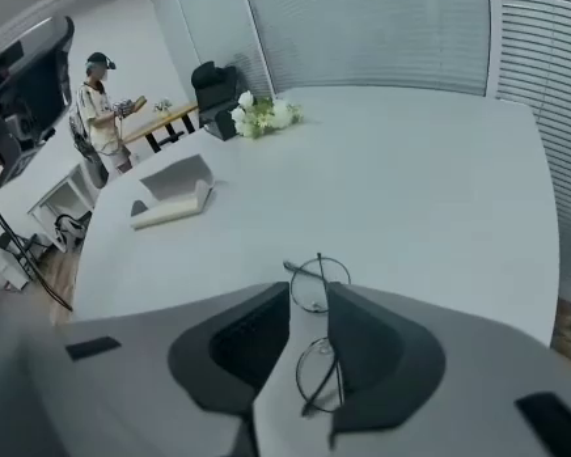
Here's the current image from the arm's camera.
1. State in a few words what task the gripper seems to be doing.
Putting glasses into their case
2. Tell me how far into the scene the spot at pixel <415, 267> sits, measured from the camera. A rough figure will do.
About 6 in.
3. How far from the camera would you say the spot at pixel <266, 37> is? A rough figure will do.
Roughly 30 in from the viewpoint.
4. Measured from the camera, is the spot at pixel <418, 138> farther than the case located at <170, 194>? Answer yes or no.
No.
5. Say how far the case located at <170, 194> is from the spot at pixel <178, 30>. A rough figure will do.
94 in or so.
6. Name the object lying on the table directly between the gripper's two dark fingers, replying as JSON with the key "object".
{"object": "eyeglasses"}
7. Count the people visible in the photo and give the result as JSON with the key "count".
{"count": 1}
